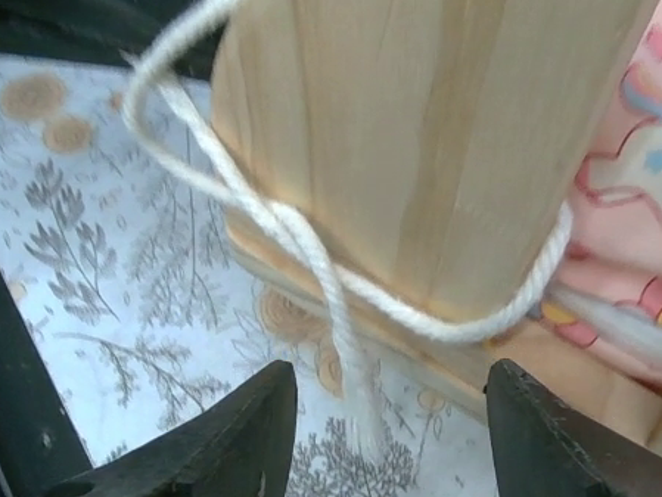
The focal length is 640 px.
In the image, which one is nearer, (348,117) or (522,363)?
(348,117)

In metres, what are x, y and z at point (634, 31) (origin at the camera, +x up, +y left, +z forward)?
(0.031, -0.044, 0.090)

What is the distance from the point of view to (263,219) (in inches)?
7.04

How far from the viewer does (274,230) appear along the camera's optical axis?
0.586 ft

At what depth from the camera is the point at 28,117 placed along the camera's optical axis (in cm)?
39.3

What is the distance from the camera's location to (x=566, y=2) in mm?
90

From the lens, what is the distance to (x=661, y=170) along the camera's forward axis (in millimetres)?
136

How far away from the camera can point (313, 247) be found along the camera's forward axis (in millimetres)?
173

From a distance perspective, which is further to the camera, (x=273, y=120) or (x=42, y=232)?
(x=42, y=232)

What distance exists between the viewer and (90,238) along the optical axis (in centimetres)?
34.3

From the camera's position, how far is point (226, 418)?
0.105m

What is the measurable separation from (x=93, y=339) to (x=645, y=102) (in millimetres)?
261

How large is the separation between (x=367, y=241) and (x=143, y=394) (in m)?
0.173

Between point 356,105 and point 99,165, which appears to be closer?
point 356,105

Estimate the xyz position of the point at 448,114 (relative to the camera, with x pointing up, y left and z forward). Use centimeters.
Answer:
(2.5, -2.2, 11.9)

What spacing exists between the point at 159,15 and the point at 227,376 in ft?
0.582

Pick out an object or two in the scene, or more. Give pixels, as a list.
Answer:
- white cord (310, 251)

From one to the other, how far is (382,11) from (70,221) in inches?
10.95
